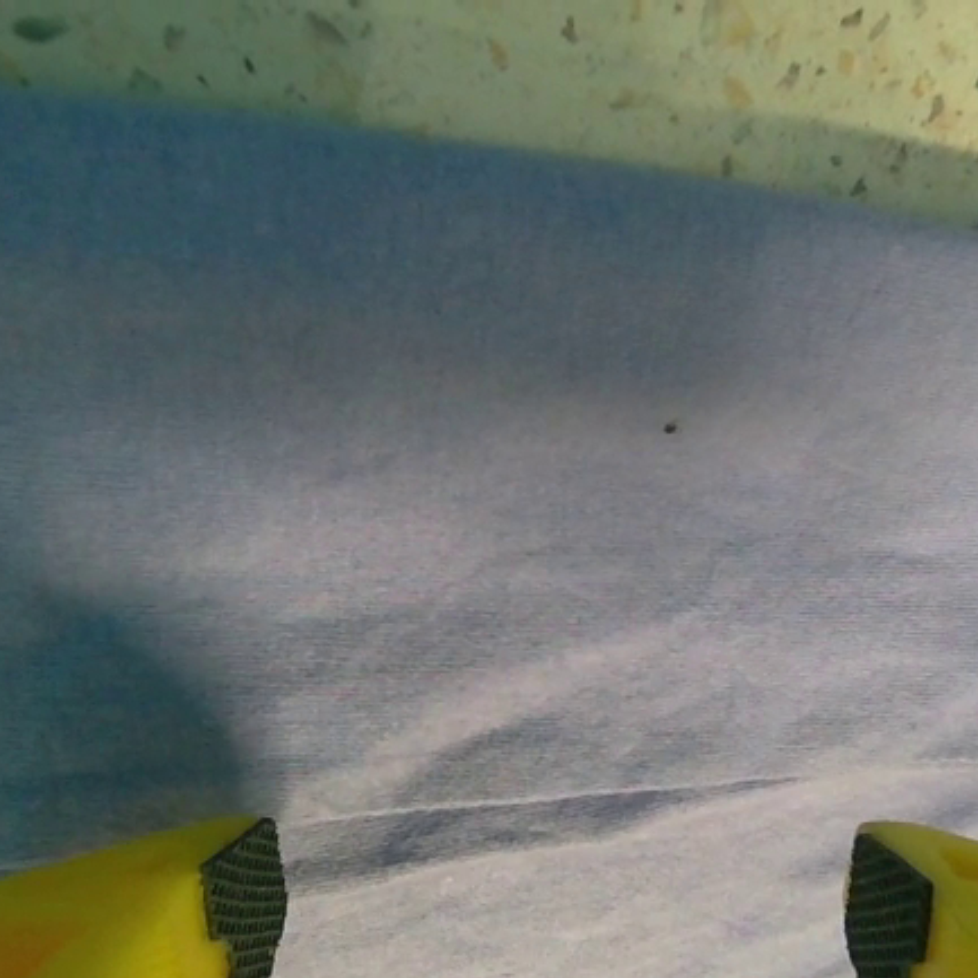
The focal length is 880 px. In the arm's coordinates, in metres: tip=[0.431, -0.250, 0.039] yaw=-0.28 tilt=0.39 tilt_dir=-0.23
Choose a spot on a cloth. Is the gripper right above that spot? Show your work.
Cloth: pixel (570, 536)
Spot straight below the gripper: (492, 736)
Gap right in the picture ≈ 0.010 m
Gap up in the picture ≈ 0.026 m
Picture right, in the arm's axes = (cos(yaw), sin(yaw)) = (cos(-0.28), sin(-0.28)) = (0.961, -0.276)
Picture up, in the arm's axes = (-sin(yaw), cos(yaw)) = (0.276, 0.961)
Move = gap right · picture right + gap up · picture up = 0.010 · (0.961, -0.276) + 0.026 · (0.276, 0.961) = (0.017, 0.022) m
Target = tip + move = (0.431, -0.250) + (0.017, 0.022) = (0.448, -0.228) m
Distance to move = √(0.017² + 0.022²) = 0.028 m
Lined up (within 0.02 m)? 0.028 ≥ 0.02, so no
